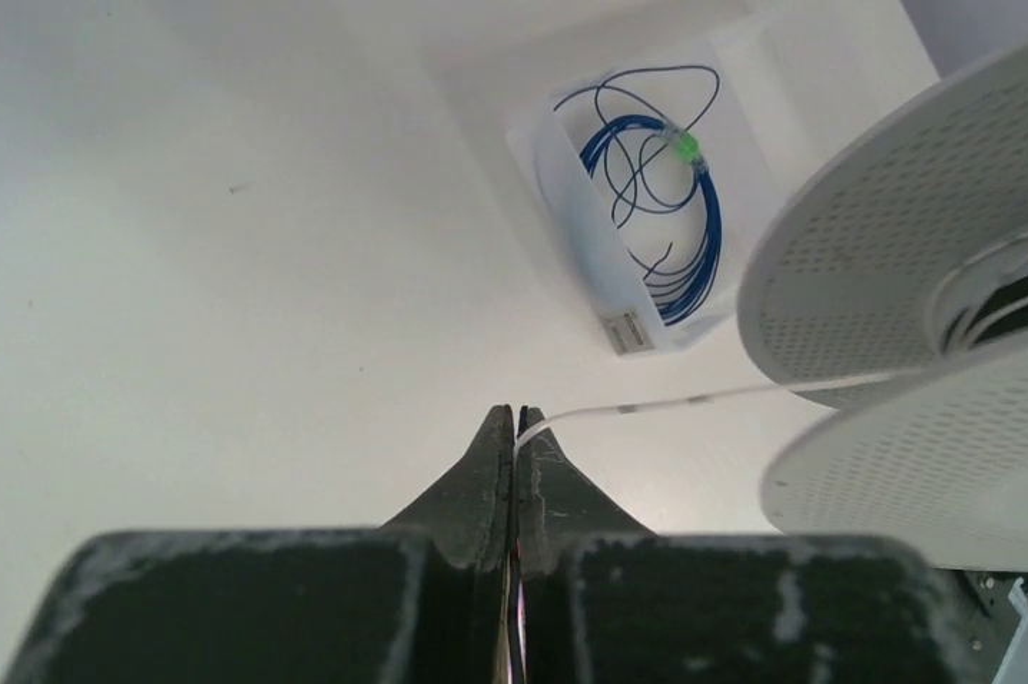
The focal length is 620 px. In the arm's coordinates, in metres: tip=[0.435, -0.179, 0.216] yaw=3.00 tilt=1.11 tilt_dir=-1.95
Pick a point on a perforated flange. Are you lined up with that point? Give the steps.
Perforated flange: pixel (1002, 149)
Where the gripper would land if it went straight down: (362, 441)
Offset right in the picture: about 0.090 m
Offset up in the picture: about 0.057 m
Picture right, in the arm's axes = (cos(yaw), sin(yaw)) = (cos(3.00), sin(3.00)) = (-0.990, 0.141)
Picture up, in the arm's axes = (-sin(yaw), cos(yaw)) = (-0.141, -0.990)
Move = offset right * picture right + offset up * picture up = 0.090 * (-0.990, 0.141) + 0.057 * (-0.141, -0.990) = (-0.097, -0.044) m
Target = tip + move = (0.435, -0.179) + (-0.097, -0.044) = (0.338, -0.223) m
Length of the move = sqrt((-0.097)^2 + (-0.044)^2) = 0.107 m
Lined up (within 0.02 m)? 0.107 >= 0.02, so no
